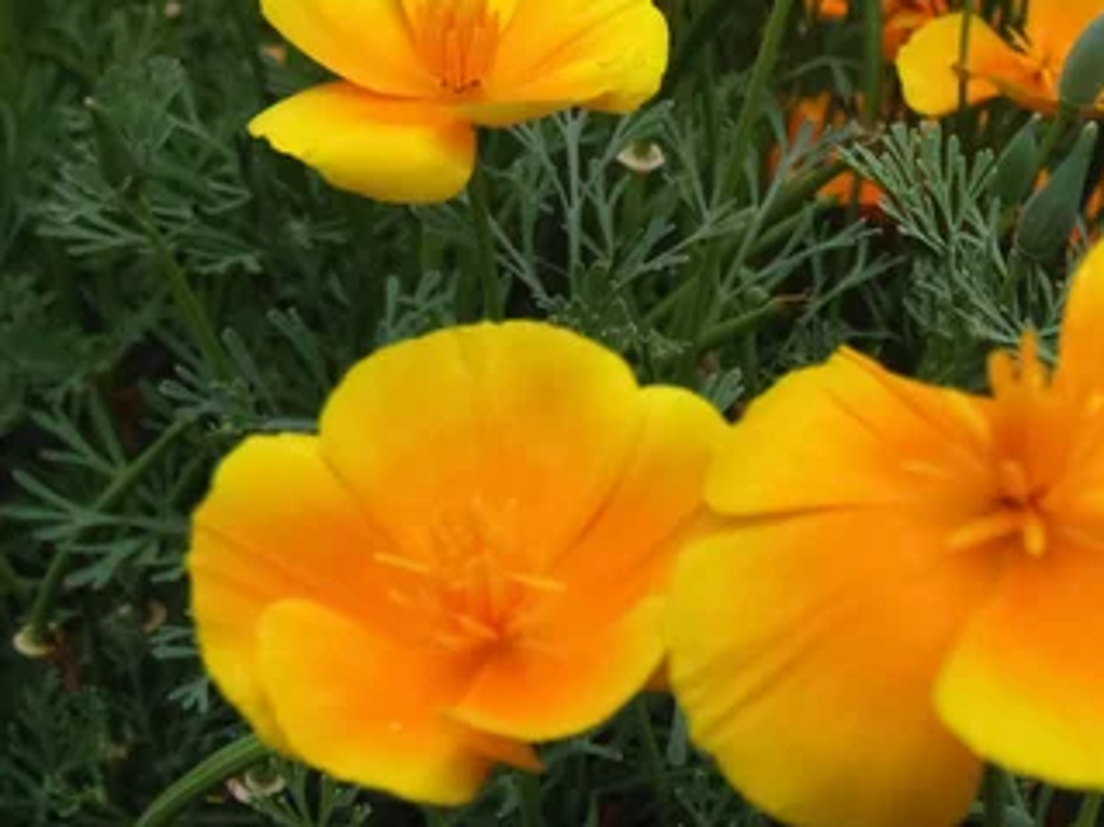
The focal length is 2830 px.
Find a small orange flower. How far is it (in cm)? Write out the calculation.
Pixel: (451, 558)
Endpoints: (230, 697), (700, 399)
Size in pixels = sqrt((700 - 230)**2 + (697 - 399)**2) = 557 px
Actual size ~ 5.0 cm
Depth = focal length * actual size / size in pixels = 2830 * 5.0 / 557 = 25.4 cm
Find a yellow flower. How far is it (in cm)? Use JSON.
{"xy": [1050, 551], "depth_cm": 24.0}
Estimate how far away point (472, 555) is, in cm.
25.7
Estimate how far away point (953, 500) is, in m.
0.241
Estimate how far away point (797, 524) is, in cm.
23.5
